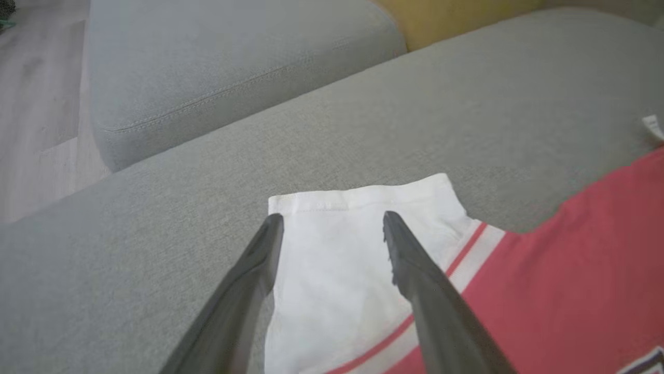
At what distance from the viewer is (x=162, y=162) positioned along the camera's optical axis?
0.249 meters

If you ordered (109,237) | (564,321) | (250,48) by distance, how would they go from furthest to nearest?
(250,48) → (109,237) → (564,321)

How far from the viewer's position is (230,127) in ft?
0.901

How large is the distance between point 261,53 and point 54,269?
366mm

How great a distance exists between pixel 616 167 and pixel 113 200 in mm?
427

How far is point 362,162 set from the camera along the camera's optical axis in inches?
8.40

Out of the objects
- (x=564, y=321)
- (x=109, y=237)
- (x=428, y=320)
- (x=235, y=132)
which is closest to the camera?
(x=428, y=320)

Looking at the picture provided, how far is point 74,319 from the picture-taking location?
161mm

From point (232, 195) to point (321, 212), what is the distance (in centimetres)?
7.8

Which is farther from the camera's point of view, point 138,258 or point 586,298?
point 138,258

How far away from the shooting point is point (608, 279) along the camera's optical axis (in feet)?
0.471

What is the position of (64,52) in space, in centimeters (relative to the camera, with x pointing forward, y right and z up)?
(119.9, -136.3, 74.0)

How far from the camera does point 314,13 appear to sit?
443 millimetres

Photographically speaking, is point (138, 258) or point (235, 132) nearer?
point (138, 258)

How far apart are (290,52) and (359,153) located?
27.7 cm

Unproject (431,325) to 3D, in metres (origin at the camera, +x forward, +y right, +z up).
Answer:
(0.064, 0.025, -0.033)

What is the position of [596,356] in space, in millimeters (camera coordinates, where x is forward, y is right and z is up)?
(128, 144, -86)

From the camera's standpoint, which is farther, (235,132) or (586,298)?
(235,132)

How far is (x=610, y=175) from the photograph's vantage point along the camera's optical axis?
0.182 meters

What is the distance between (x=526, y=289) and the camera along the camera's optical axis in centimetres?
14.5

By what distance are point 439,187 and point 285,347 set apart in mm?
142

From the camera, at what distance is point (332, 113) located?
260mm

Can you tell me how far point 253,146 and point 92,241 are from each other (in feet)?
0.499
